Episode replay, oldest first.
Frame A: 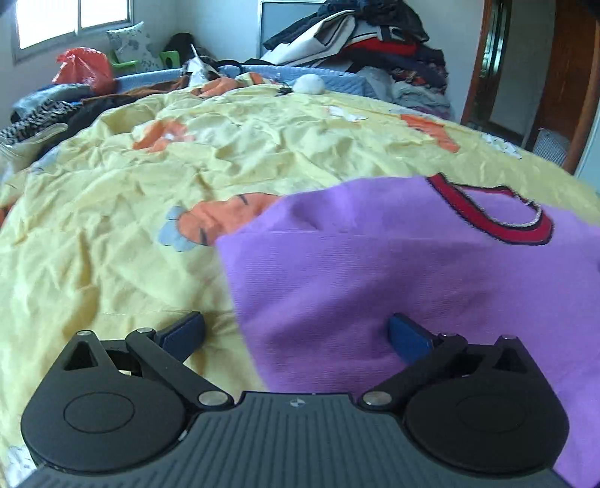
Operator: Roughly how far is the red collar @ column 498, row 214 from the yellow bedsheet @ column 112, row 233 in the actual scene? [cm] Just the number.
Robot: 33.3
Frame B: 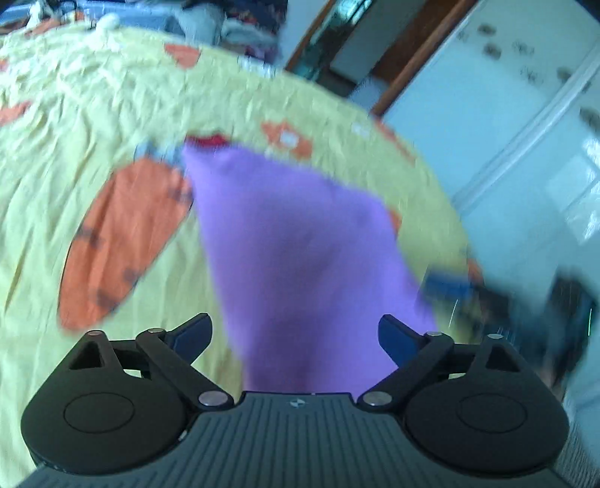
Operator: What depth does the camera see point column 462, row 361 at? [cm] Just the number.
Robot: 7.6
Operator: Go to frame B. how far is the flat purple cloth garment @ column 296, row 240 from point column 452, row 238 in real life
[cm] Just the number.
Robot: 38.9
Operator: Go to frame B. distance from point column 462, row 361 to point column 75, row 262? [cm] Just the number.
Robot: 23.7
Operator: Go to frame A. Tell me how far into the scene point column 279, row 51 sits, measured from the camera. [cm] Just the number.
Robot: 150.9
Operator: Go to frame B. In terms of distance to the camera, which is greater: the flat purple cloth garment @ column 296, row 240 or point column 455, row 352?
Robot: flat purple cloth garment @ column 296, row 240
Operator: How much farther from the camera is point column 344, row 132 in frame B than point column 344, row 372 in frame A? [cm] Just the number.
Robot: 42.1
